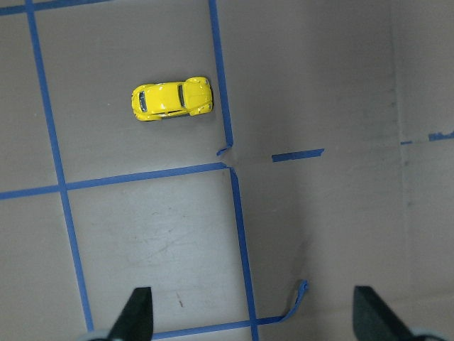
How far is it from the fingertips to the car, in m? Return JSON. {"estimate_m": 0.315}
